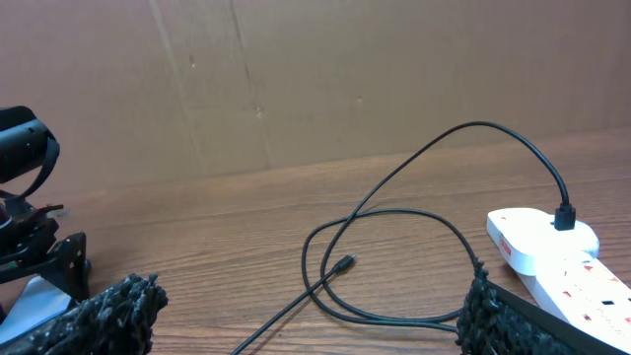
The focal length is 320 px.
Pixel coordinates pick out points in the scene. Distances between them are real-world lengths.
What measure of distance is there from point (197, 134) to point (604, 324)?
635 mm

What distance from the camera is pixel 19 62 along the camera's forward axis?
0.618m

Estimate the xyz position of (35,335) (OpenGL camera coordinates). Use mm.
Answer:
(-52, -30, -59)

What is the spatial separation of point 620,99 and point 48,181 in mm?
1154

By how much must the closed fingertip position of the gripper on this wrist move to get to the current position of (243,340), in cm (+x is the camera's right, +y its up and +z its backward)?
(-6.5, -12.0, -20.5)

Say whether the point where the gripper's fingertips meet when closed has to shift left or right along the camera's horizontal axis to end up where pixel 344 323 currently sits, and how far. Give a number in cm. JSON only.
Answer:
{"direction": "right", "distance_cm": 3.0}

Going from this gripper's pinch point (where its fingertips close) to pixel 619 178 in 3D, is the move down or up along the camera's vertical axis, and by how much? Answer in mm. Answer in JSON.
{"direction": "up", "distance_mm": 31}

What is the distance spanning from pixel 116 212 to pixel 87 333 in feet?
2.027

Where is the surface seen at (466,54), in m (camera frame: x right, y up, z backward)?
(0.257, 0.202, -0.530)

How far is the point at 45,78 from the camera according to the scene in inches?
24.60

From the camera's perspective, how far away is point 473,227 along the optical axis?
38.4cm

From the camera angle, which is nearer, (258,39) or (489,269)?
(489,269)

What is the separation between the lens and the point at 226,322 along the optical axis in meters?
0.320

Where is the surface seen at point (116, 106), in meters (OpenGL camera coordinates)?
(-0.392, 0.140, -0.635)

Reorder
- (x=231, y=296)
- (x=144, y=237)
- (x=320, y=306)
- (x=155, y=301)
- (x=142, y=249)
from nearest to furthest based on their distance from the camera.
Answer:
(x=155, y=301) < (x=320, y=306) < (x=231, y=296) < (x=142, y=249) < (x=144, y=237)

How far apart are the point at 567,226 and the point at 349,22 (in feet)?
1.391

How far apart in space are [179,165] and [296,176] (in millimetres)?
262

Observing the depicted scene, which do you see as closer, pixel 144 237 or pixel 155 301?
pixel 155 301

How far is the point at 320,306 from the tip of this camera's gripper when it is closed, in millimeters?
240

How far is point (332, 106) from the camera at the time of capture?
1.939 ft

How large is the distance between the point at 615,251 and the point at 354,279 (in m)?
0.260

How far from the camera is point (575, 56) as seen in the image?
51.3 centimetres

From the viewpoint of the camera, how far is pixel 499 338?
0.264ft

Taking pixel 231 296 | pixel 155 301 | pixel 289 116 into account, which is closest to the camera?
pixel 155 301

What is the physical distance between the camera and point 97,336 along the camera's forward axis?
0.069 m

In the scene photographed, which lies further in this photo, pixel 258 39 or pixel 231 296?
pixel 258 39

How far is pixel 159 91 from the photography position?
613 millimetres
